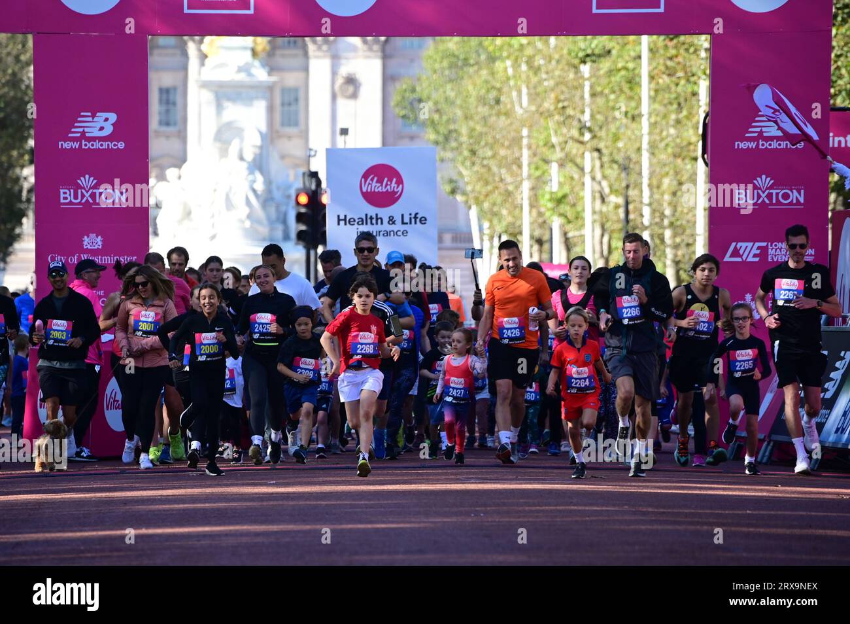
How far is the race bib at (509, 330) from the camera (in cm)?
1543.8
